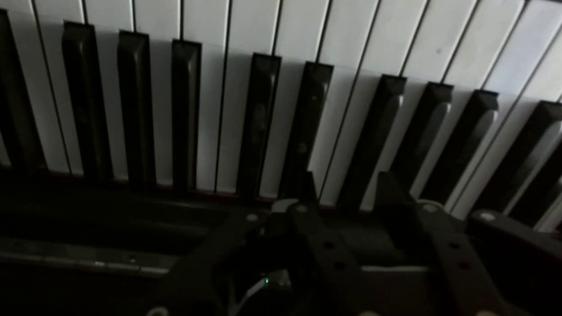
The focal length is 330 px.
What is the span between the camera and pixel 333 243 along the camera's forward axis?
98 millimetres

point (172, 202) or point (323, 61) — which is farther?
point (172, 202)

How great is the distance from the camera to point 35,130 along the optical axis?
0.638 feet

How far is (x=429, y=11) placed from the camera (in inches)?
6.20

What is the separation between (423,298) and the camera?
0.279ft

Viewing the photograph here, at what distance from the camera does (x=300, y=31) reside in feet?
0.539

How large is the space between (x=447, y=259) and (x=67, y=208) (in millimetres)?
199

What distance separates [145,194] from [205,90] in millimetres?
76

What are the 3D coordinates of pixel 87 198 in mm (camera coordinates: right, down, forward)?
(-115, 24, 198)

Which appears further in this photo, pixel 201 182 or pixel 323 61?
pixel 201 182

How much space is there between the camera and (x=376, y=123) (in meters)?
0.181

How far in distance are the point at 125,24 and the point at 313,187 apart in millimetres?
122

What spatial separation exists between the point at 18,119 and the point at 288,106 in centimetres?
15.0

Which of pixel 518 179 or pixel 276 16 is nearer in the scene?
pixel 276 16

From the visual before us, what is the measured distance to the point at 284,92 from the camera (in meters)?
0.180

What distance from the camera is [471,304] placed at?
2.83 inches

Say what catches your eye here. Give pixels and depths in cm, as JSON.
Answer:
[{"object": "black key", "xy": [305, 124], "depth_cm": 18.3}]

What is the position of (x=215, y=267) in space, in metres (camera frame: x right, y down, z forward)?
(-0.018, 0.031, 0.094)
